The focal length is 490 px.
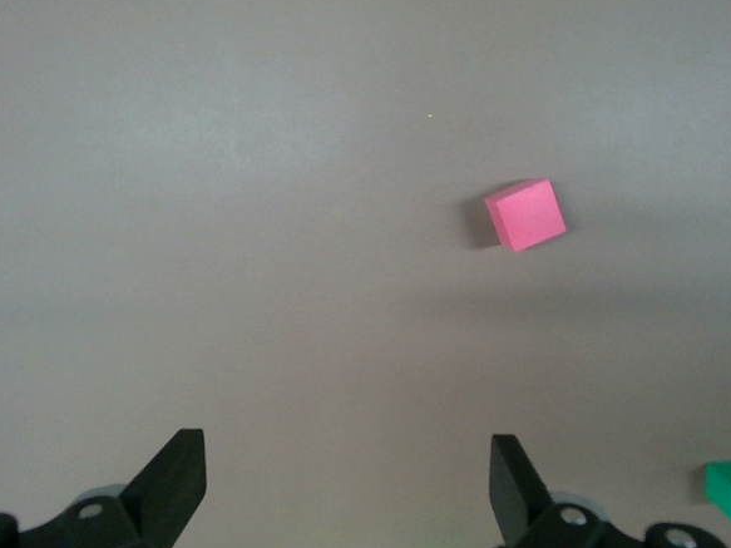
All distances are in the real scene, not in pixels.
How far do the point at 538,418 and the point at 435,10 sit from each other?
502 mm

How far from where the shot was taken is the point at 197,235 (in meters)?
0.587

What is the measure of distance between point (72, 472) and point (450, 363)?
532mm

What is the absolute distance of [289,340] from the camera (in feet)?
2.000

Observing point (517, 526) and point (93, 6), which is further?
point (93, 6)

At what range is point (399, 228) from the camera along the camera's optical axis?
57.5 cm

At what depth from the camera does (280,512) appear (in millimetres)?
662

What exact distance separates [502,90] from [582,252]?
21.1 centimetres

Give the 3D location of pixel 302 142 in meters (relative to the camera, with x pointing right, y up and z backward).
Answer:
(-0.072, 0.151, -0.560)

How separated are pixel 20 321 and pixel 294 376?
35.2cm

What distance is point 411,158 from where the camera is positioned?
0.558m

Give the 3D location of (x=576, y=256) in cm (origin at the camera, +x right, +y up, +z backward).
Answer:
(25.2, 2.1, -57.2)

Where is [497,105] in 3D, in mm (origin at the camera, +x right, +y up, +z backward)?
(148, 189, -542)

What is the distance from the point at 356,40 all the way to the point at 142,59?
0.241 metres

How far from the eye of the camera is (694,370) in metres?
0.594

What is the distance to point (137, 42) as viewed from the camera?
54.5 centimetres

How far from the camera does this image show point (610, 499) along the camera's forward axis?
636 mm

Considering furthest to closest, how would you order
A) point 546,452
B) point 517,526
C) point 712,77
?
point 546,452 > point 712,77 > point 517,526

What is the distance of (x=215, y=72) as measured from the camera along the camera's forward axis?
0.548 meters

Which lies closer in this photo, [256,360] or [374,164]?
[374,164]

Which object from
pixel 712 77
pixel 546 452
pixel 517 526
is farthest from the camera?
pixel 546 452

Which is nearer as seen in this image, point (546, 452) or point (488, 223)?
point (488, 223)

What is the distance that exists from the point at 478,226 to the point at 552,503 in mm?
478
